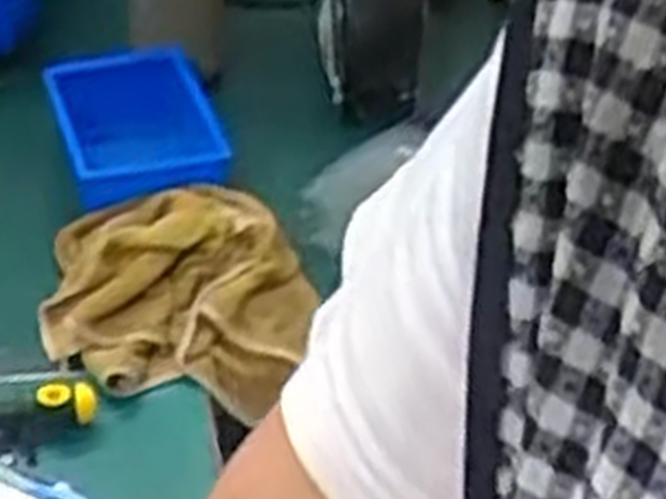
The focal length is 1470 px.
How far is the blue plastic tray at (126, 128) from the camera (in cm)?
95.5
